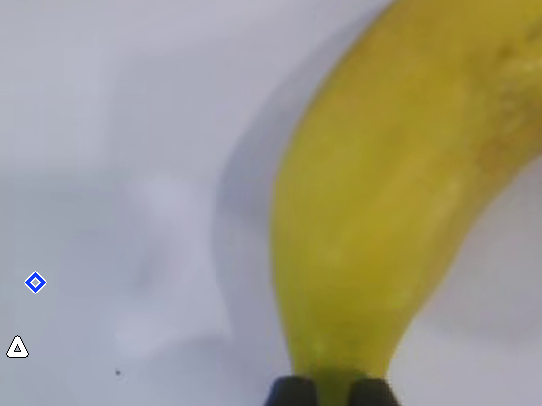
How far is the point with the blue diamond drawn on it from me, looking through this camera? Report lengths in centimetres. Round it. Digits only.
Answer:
18
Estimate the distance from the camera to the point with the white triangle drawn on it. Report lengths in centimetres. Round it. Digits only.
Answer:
18
